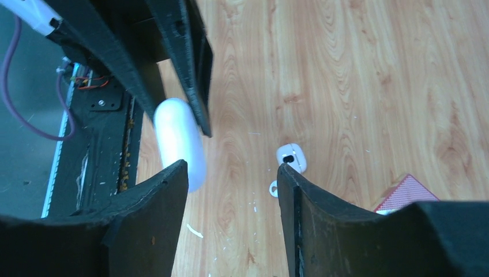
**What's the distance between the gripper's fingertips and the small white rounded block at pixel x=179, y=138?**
Estimated at 4.2cm.

